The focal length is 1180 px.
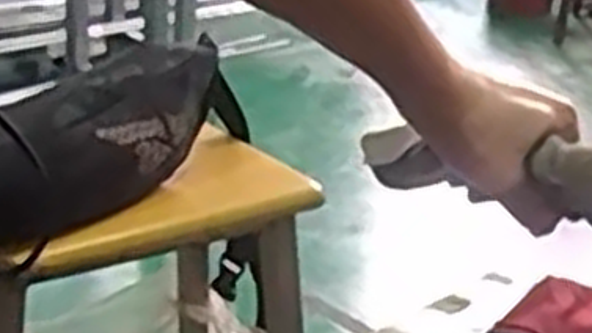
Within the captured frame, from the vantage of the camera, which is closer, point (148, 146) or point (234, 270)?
point (148, 146)

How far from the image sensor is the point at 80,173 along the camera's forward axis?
3.080ft

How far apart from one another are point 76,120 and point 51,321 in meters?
0.310

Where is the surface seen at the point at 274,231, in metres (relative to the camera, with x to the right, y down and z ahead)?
(-0.020, 0.059, 1.056)

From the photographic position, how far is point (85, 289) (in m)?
1.126

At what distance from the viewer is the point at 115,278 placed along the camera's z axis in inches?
44.82

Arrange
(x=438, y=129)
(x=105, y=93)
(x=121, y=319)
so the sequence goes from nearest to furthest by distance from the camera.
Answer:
(x=438, y=129) → (x=105, y=93) → (x=121, y=319)

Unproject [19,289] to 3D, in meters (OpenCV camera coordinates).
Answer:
(-0.206, 0.092, 0.878)

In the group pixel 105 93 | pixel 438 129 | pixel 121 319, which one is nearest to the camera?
pixel 438 129

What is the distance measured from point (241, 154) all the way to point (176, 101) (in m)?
0.095

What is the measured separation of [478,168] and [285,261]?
1.626 feet

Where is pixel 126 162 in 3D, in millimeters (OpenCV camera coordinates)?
(-139, -3, 970)

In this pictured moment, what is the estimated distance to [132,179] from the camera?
96.6 centimetres

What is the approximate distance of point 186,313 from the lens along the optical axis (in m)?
1.200

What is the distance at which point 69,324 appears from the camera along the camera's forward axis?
1.142 meters

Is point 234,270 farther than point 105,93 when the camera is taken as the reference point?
Yes

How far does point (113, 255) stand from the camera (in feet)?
3.018

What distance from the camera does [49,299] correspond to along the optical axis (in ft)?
3.628

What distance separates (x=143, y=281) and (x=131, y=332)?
0.058m

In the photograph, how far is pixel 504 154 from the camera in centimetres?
58.5

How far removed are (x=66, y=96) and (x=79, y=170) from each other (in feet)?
0.261

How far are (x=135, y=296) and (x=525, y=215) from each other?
64.4cm

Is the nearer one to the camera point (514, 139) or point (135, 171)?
point (514, 139)
